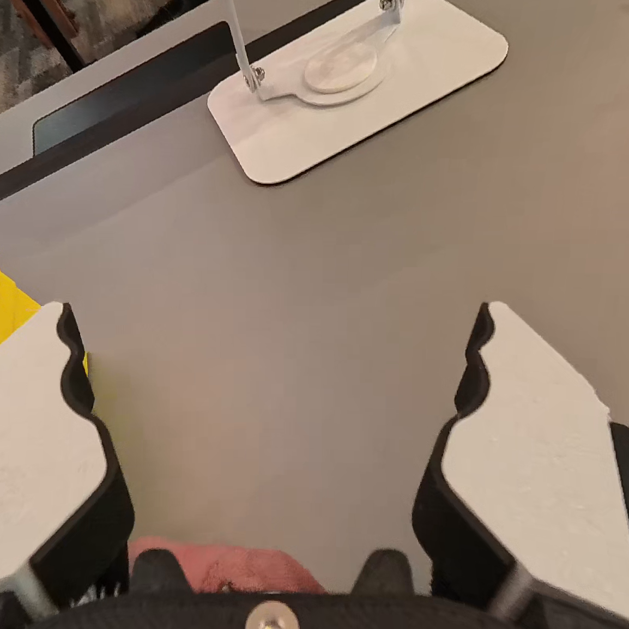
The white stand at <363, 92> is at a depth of 14.4in.
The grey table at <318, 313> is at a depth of 11.1in.
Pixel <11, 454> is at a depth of 2.7in.
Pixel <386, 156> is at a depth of 13.2in.
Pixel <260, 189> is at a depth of 13.8in.
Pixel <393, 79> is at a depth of 14.6in.
